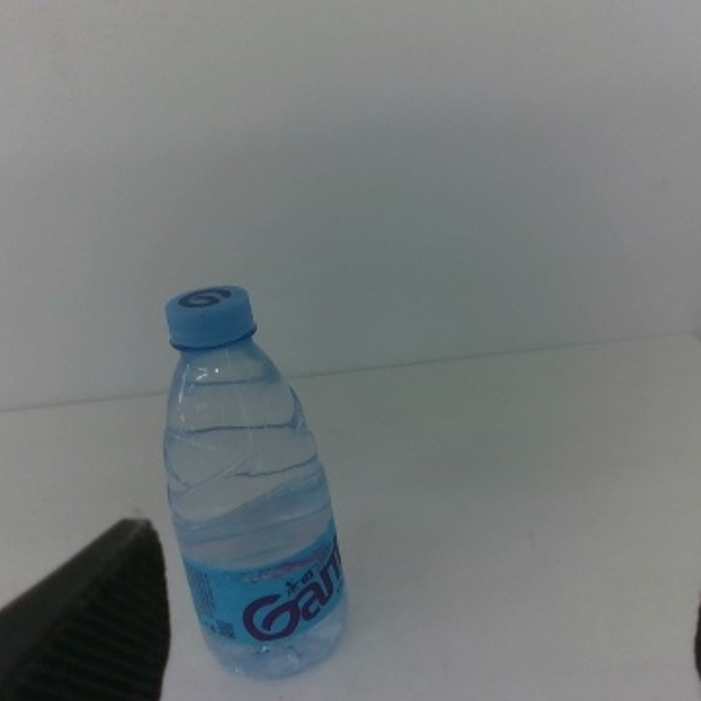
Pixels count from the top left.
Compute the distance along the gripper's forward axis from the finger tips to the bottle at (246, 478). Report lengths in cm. 20.5 cm.
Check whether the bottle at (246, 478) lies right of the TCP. No.
